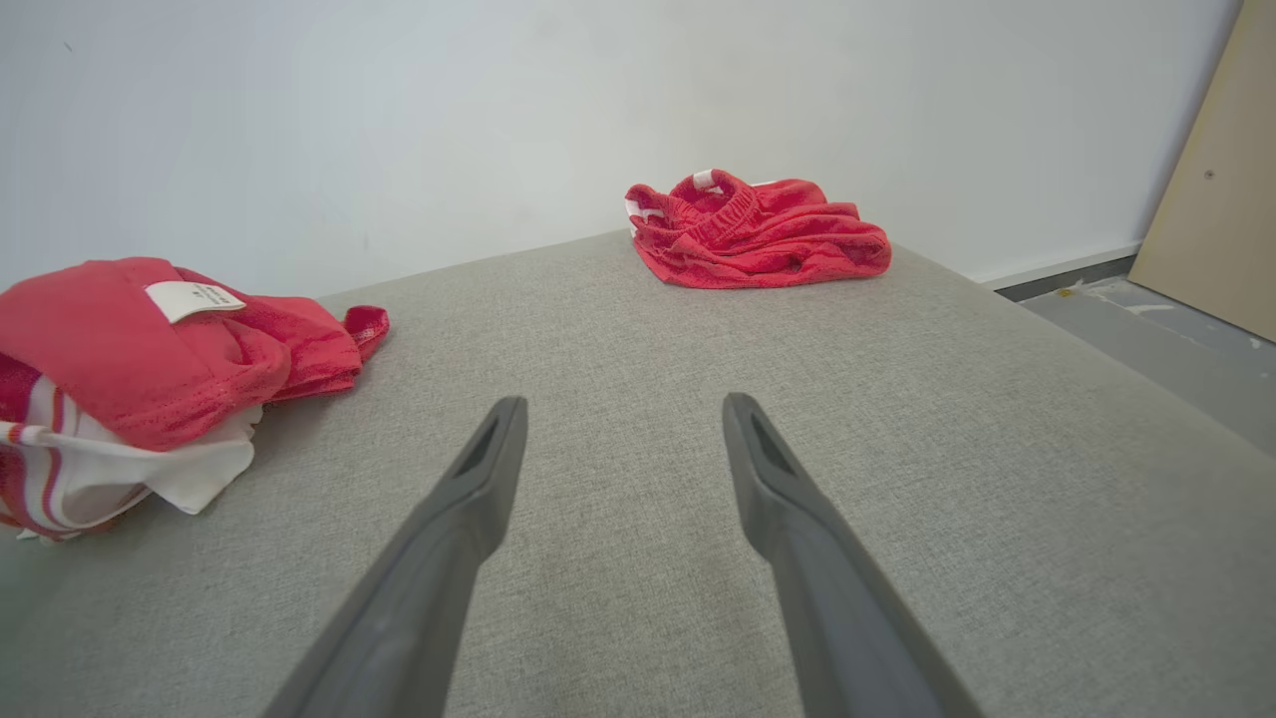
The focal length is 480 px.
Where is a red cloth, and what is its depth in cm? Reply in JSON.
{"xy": [729, 235], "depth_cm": 33.3}
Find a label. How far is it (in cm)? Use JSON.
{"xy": [183, 297], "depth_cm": 21.2}
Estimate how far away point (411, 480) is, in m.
0.220
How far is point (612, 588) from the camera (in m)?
0.173
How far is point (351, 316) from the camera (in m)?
0.311
